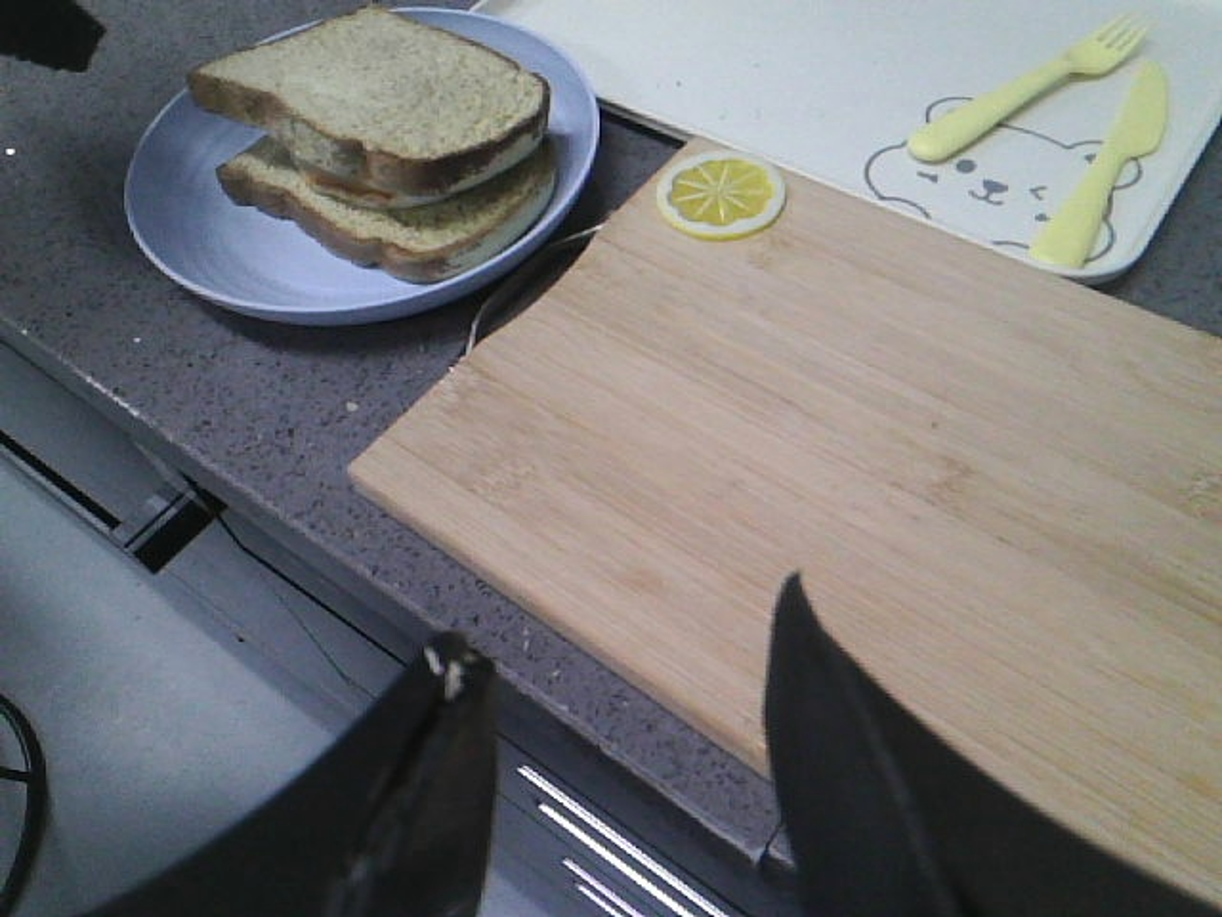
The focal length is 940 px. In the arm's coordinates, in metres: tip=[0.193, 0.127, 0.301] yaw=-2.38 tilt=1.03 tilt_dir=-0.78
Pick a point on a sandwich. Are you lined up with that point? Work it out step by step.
Sandwich: pixel (384, 134)
Where the gripper would land, going straight down: below the picture
Gap right in the picture ≈ -0.101 m
Gap up in the picture ≈ 0.294 m
Picture right, in the arm's axes = (cos(yaw), sin(yaw)) = (cos(-2.38), sin(-2.38)) = (-0.724, -0.690)
Picture up, in the arm's axes = (-sin(yaw), cos(yaw)) = (0.690, -0.724)
Move = gap right * picture right + gap up * picture up = -0.101 * (-0.724, -0.690) + 0.294 * (0.690, -0.724) = (0.276, -0.143) m
Goal = tip + move = (0.193, 0.127) + (0.276, -0.143) = (0.469, -0.016) m
Distance to move = sqrt(0.276^2 + (-0.143)^2) = 0.311 m
Lined up (within 0.02 m)? 0.311 >= 0.02, so no
